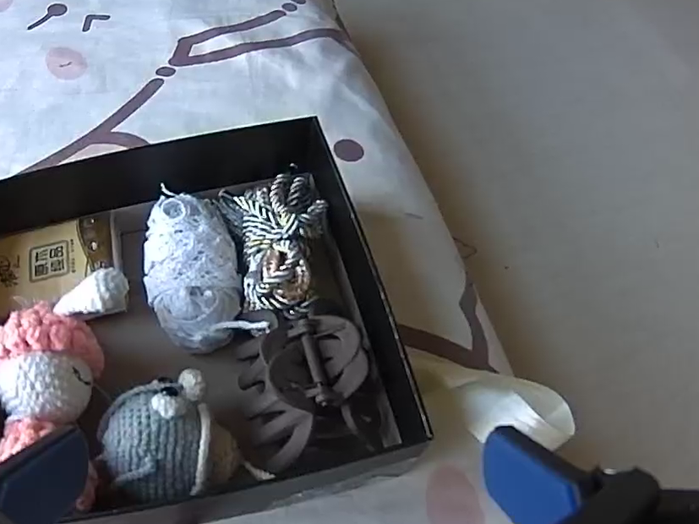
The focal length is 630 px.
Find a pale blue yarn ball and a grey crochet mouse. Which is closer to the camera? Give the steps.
Pale blue yarn ball: at (192, 275), depth ≈ 30.3 cm
Grey crochet mouse: at (161, 433), depth ≈ 25.3 cm
Comparison: 25.3 < 30.3
Answer: grey crochet mouse
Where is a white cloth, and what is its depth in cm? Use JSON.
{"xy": [514, 398], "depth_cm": 29.2}
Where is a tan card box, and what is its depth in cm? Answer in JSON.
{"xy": [32, 266], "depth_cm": 31.5}
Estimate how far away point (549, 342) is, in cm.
52.0
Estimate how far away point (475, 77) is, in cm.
68.9
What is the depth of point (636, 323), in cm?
52.9
